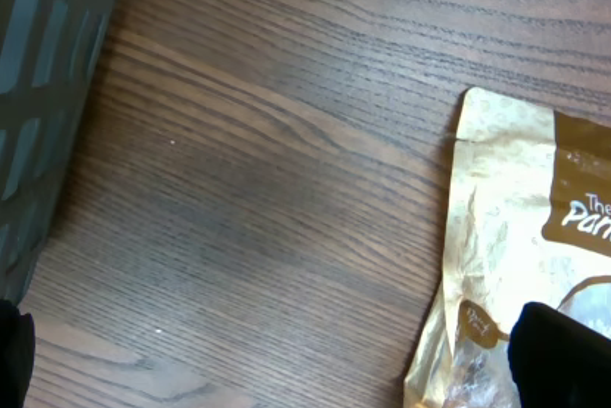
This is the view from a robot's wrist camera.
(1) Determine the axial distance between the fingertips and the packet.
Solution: About 12.2 cm
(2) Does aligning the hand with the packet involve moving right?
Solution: Yes
